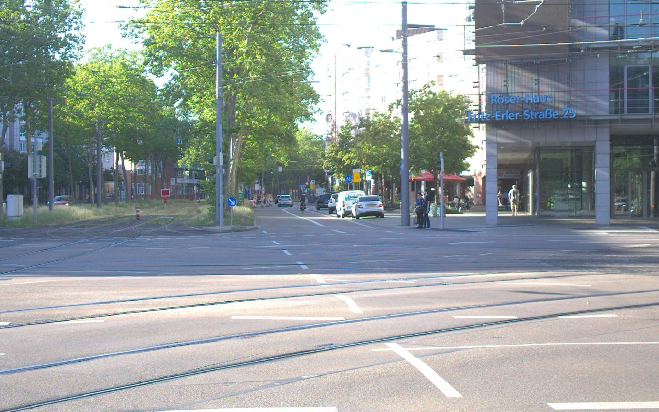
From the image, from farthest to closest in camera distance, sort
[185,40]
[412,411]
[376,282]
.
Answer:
[185,40], [376,282], [412,411]

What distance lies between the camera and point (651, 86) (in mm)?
53623

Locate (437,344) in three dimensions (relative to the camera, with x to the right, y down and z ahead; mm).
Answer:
(1154, 1489, 12329)

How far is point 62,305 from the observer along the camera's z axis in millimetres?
16884

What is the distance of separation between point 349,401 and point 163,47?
5131cm

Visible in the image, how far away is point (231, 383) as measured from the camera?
32.1 ft

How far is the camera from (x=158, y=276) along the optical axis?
22714 mm

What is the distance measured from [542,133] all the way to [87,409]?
1899 inches

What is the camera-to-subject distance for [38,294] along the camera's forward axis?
1869cm

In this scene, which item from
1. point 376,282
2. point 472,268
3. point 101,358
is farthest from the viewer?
point 472,268

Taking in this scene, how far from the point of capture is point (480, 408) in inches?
337

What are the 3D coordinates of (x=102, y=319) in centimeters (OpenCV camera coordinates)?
(-285, 149, 1494)

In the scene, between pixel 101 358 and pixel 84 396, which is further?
pixel 101 358

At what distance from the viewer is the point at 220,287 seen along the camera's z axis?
65.8ft

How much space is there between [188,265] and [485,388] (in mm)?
17624

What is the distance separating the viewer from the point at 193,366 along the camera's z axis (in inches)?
424

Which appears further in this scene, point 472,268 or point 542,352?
point 472,268

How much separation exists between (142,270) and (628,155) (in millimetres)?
38974

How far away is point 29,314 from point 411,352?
20.5 feet

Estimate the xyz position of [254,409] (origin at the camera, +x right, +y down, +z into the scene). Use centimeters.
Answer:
(-54, 152, 867)

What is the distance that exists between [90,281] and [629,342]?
471 inches

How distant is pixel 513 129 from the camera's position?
55.5 meters

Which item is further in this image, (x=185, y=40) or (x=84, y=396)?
(x=185, y=40)
